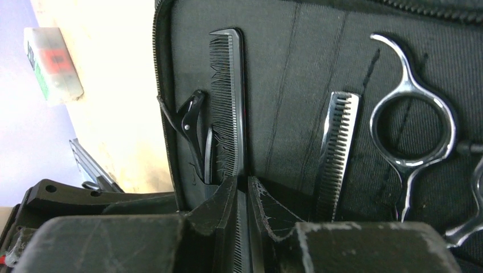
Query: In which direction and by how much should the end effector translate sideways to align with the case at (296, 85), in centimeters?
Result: Right 2.4 cm
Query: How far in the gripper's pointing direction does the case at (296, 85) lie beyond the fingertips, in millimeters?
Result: 10 mm
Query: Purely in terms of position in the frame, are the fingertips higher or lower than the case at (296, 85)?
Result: Lower
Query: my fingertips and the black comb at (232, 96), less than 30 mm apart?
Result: No
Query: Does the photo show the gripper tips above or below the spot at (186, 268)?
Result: Above
